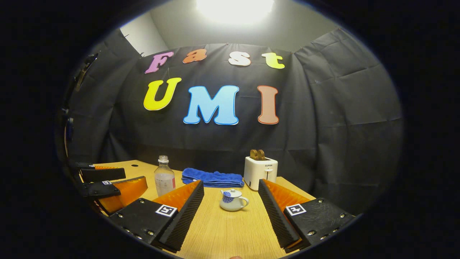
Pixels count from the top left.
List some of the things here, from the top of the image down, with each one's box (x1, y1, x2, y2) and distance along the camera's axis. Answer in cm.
1. orange letter a: [183, 49, 207, 64], 84.4 cm
2. yellow letter U: [143, 77, 181, 110], 67.5 cm
3. blue letter M: [183, 85, 239, 125], 73.2 cm
4. clear plastic bottle: [154, 155, 175, 197], 23.8 cm
5. white toaster: [243, 156, 278, 191], 47.4 cm
6. blue towel: [181, 168, 244, 188], 53.8 cm
7. white teapot: [220, 189, 249, 211], 28.5 cm

